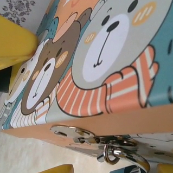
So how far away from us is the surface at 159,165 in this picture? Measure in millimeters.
85 millimeters.

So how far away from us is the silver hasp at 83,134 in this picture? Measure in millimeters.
76 millimeters.

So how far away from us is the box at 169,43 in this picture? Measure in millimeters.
41 millimeters.

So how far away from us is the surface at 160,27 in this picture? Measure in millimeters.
45 millimeters.

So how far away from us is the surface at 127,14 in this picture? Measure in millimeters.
60 millimeters.

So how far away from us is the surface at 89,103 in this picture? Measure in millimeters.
56 millimeters.

